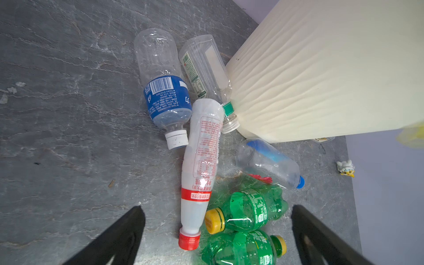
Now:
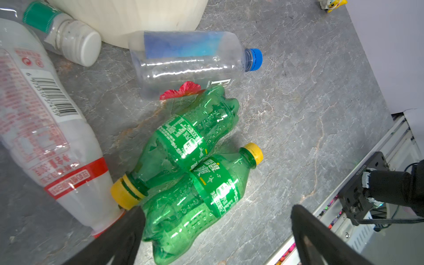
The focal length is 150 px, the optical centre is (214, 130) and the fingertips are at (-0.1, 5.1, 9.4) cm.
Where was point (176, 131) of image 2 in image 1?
[258, 204]
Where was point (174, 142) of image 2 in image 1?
[255, 209]
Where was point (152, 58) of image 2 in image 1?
[261, 155]
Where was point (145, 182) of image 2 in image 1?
[227, 222]
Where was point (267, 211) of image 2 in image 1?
out of view
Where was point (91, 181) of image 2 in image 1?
[206, 202]
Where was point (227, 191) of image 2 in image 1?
[268, 262]
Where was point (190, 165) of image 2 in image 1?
[253, 229]
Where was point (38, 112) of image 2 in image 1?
[215, 154]
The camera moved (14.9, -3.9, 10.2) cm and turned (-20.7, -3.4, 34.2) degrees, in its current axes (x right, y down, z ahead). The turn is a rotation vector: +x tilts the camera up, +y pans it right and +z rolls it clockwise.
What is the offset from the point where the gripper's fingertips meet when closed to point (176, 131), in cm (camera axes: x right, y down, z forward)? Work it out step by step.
Same point in image 1: (258, 204)
Lens distortion: small
Corrected for the turn = (258, 204) rotated by (20.7, 3.4, -34.2) degrees = (281, 111)
Shift in x = 281 − 176 = 105 px
Pixels from centre = 281 − 214 = 67 px
Depth = (focal length × move right − pixels from centre × move ahead) / shift = (150 × 14.9 − 67 × 10.2) / 105 = (2235 − 683.4) / 105 = 1551.6 / 105 = 14.8 cm
Right of the camera = (x − centre x) × depth / focal length = (176 − 214) × 14.8 / 150 = -3.7 cm
Down from the camera = (y − centre y) × depth / focal length = (131 − 130) × 14.8 / 150 = 0.1 cm
Offset = (right, down, depth) − fingertips = (-3.7, 0.1, 14.8) − (-0.1, 5.1, 9.4) = (-3.6, -5.0, 5.4) cm
Is that point where the fingertips would close? no
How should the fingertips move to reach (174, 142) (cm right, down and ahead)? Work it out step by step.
Same point in image 1: (255, 209)
Lens distortion: small
Corrected for the turn = (255, 209) rotated by (20.7, 3.4, -34.2) degrees = (281, 117)
Shift in x = 281 − 174 = 107 px
Pixels from centre = 281 − 214 = 67 px
Depth = (focal length × move right − pixels from centre × move ahead) / shift = (150 × 14.9 − 67 × 10.2) / 107 = (2235 − 683.4) / 107 = 1551.6 / 107 = 14.5 cm
Right of the camera = (x − centre x) × depth / focal length = (174 − 214) × 14.5 / 150 = -3.9 cm
Down from the camera = (y − centre y) × depth / focal length = (142 − 130) × 14.5 / 150 = 1.2 cm
Offset = (right, down, depth) − fingertips = (-3.9, 1.2, 14.5) − (-0.1, 5.1, 9.4) = (-3.8, -3.9, 5.1) cm
Is that point where the fingertips would close? no
